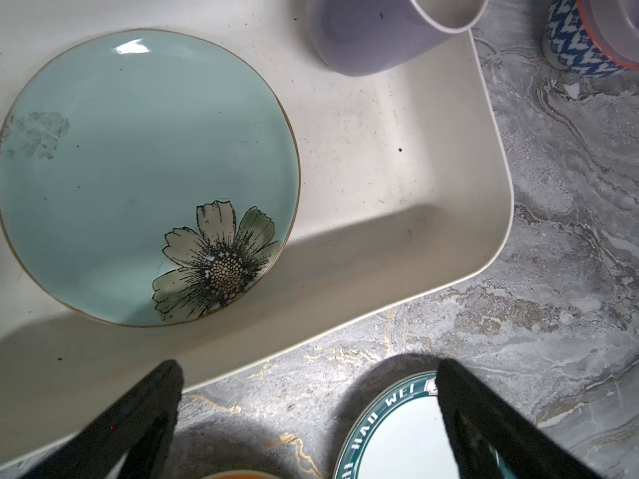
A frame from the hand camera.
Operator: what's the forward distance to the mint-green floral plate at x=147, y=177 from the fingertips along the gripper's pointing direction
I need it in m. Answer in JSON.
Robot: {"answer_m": 0.129}
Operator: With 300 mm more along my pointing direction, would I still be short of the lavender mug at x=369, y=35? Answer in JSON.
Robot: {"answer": false}
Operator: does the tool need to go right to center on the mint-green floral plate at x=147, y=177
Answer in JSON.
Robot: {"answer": false}
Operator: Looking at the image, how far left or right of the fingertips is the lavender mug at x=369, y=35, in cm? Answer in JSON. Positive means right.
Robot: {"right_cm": 3.7}
